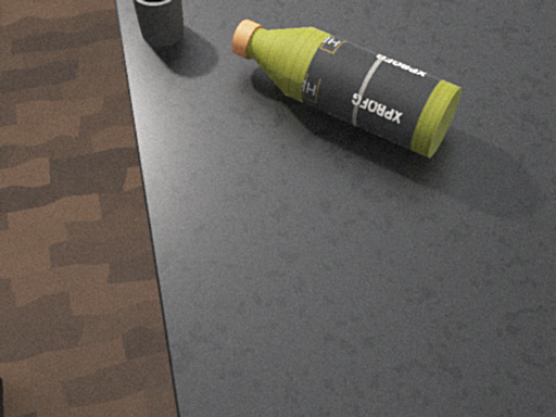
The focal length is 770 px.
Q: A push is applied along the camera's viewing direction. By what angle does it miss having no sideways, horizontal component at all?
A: 33 deg
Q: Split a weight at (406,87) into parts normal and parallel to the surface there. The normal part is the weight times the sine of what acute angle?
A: 77 deg
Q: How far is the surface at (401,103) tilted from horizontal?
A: 39 deg
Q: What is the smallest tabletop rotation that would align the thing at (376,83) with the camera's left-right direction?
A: 30 deg
